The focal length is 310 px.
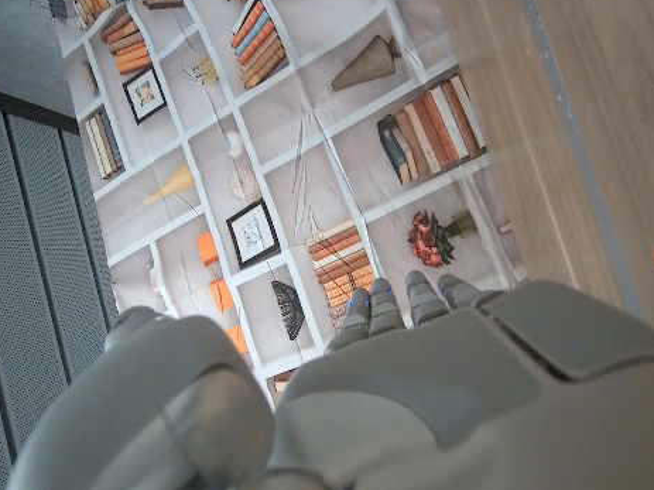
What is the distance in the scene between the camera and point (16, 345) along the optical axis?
1129mm

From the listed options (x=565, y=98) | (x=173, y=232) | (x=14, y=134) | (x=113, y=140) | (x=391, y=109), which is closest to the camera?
(x=565, y=98)

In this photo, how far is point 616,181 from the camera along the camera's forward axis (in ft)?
0.774

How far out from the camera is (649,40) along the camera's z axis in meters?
0.176

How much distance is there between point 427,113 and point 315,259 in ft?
1.056

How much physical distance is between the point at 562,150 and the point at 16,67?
1.816 meters

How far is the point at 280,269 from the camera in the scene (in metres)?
0.640

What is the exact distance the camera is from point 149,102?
30.50 inches

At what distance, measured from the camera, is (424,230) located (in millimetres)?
559

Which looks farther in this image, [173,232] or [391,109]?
[173,232]

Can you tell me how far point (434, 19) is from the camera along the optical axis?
1.858 feet

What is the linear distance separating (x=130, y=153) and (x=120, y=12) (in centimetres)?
33.5

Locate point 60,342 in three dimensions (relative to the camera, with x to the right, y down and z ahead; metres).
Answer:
(-1.027, 0.347, 1.249)

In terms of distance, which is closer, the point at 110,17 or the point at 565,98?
the point at 565,98

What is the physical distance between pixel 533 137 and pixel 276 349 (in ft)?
1.755

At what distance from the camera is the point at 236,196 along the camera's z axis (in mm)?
682

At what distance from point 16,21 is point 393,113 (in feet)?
4.508

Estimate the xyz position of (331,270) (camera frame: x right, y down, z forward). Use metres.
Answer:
(0.009, 0.046, 0.607)

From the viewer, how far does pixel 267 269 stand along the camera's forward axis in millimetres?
648

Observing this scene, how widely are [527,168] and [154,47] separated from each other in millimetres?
842

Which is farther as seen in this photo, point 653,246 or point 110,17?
point 110,17

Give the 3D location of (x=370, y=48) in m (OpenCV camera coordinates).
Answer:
(0.085, -0.344, 0.606)

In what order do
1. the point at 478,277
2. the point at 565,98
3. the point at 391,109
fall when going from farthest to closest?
the point at 391,109 > the point at 478,277 > the point at 565,98
